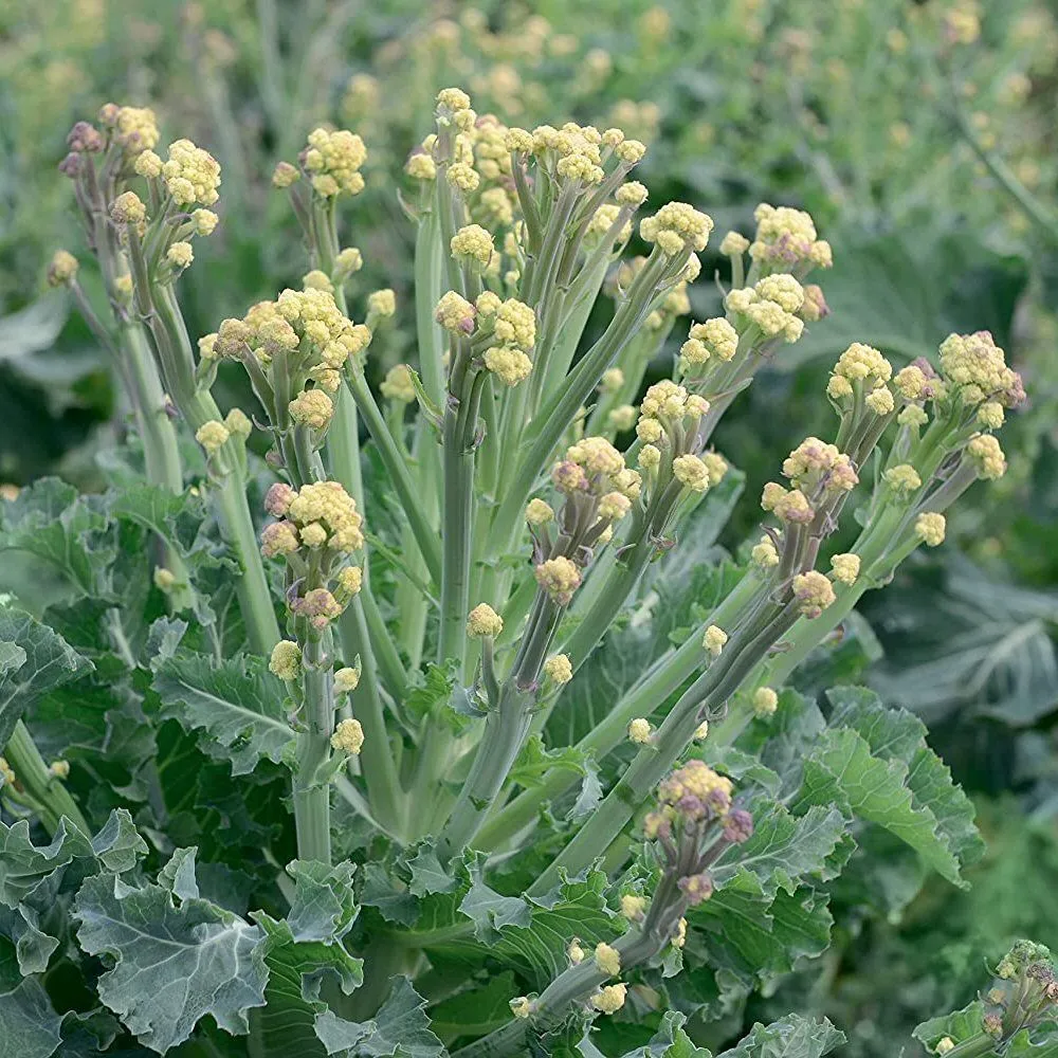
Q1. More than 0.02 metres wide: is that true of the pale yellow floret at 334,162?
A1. Yes

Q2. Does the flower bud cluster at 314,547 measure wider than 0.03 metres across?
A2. Yes

